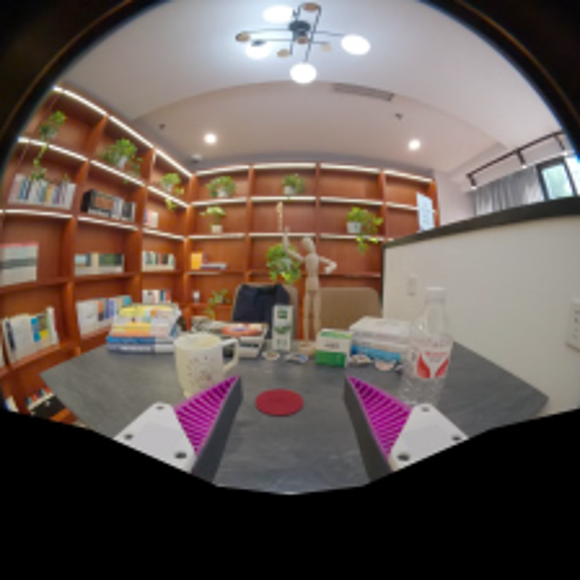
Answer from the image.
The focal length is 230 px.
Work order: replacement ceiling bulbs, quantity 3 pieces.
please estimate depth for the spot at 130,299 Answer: About 5.5 feet.
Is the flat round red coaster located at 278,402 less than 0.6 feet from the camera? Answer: Nope.
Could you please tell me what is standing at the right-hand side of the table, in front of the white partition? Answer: It is a clear plastic bottle with a red and white label.
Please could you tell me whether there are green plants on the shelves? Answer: Yes, there are.
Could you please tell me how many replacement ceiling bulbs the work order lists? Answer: The work order lists 3 pieces.
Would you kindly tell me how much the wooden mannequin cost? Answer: I'm sorry, but the photo can't tell me what the mannequin cost.
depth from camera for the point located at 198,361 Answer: About 1.1 feet.
